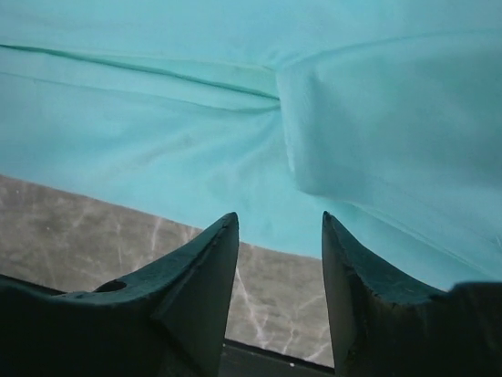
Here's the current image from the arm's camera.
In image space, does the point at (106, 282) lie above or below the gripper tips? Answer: below
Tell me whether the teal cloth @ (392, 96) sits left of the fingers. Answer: no
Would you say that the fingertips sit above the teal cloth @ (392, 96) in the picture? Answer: no
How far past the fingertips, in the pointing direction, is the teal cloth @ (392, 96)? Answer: 0.063 m
